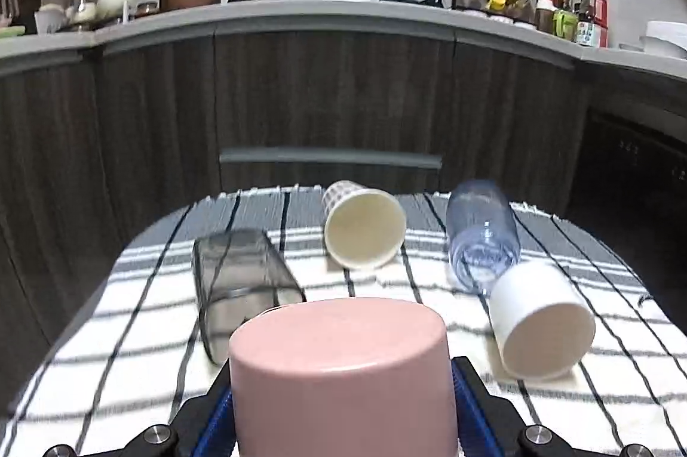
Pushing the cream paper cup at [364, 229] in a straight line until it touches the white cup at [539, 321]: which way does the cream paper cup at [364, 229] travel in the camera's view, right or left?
right
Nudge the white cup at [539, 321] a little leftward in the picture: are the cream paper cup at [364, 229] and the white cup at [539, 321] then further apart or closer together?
closer together
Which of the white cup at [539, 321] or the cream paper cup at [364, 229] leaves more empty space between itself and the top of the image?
the white cup
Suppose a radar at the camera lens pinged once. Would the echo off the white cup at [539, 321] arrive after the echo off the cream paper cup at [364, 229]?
no
